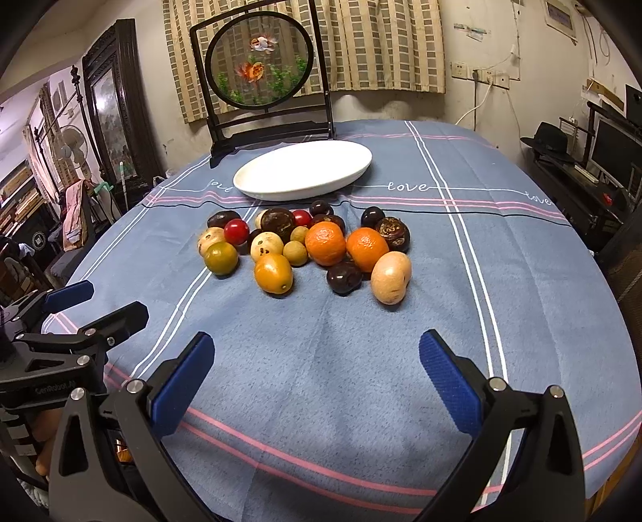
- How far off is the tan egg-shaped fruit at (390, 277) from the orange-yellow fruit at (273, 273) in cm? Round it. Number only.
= 11
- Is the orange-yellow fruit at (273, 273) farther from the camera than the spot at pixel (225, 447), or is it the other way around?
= orange-yellow fruit at (273, 273)
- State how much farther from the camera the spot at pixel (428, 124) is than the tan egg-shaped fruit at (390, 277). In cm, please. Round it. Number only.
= 41
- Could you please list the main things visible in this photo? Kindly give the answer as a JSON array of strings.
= ["white oval plate", "assorted fruit", "blue tablecloth", "table", "black gripper jaws with blue pads", "round decorative panel in a black frame", "patterned curtain", "dark-framed mirror", "monitor", "wall sockets", "cables"]
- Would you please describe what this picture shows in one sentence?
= Black robotic grippers with blue pads reach towards a table with a blue cloth, on which a pile of assorted fruit sits in front of an empty white oval plate, in a cluttered room.
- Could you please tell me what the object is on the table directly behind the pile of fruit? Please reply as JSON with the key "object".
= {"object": "white oval plate"}
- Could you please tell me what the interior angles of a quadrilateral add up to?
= They add up to 360 degrees.
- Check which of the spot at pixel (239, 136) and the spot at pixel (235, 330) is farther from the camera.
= spot at pixel (239, 136)
